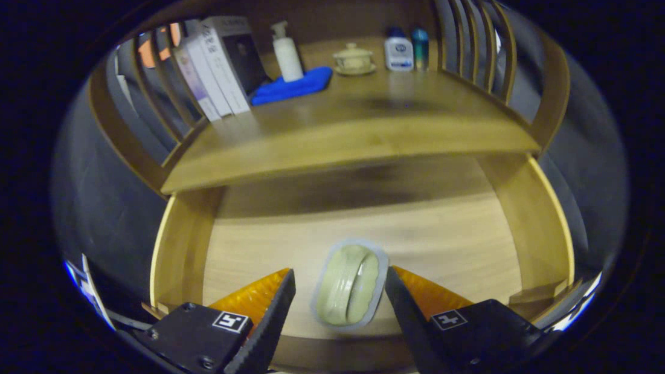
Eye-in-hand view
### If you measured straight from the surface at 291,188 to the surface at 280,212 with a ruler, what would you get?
Estimated: 5.2 cm.

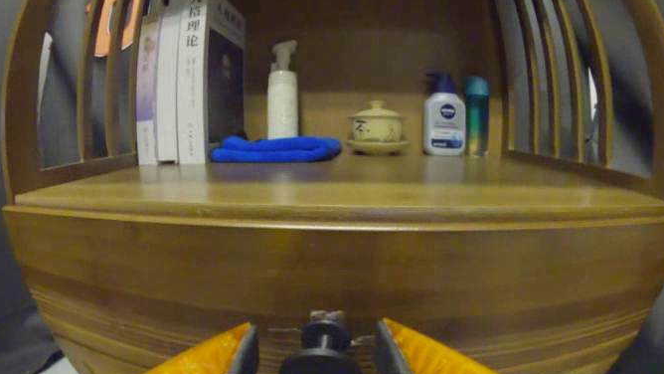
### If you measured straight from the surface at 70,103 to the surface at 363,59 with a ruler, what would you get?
Estimated: 93.8 cm.

